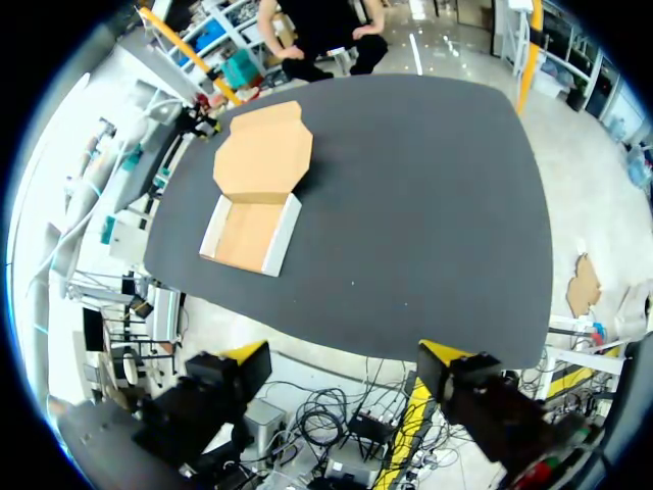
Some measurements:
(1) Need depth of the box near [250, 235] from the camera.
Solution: ~40.3 cm
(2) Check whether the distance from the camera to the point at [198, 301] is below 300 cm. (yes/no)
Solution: yes
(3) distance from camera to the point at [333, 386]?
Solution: ~91.7 cm
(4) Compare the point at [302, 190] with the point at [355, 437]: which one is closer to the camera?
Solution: the point at [302, 190]
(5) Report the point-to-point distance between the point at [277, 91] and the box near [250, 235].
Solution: ~245.7 cm
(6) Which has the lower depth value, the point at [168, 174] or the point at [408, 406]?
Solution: the point at [408, 406]
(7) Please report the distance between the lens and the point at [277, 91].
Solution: ~181.8 cm
